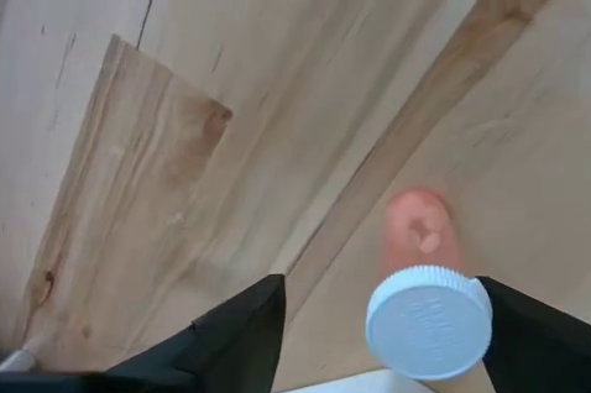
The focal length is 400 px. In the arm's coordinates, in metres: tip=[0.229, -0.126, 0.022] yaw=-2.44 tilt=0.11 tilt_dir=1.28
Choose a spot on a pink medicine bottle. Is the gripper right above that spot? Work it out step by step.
Pink medicine bottle: at (429, 324)
Where the gripper would land: (386, 247)
Offset right in the image ~ 0.008 m
Offset up in the image ~ 0.013 m (measured in the arm's xy plane; from this camera angle, the point appears below the landing spot)
Image right, in the arm's axes = (cos(yaw), sin(yaw)) = (cos(-2.44), sin(-2.44)) = (-0.764, -0.645)
Image up, in the arm's axes = (-sin(yaw), cos(yaw)) = (0.645, -0.764)
Move = offset right * image right + offset up * image up = 0.008 * (-0.764, -0.645) + 0.013 * (0.645, -0.764) = (0.002, -0.015) m
New position = tip + move = (0.229, -0.126) + (0.002, -0.015) = (0.231, -0.141) m
Distance to move = sqrt(0.002**2 + (-0.015)**2) = 0.015 m
Lined up (within 0.02 m)? 0.015 < 0.02, so yes
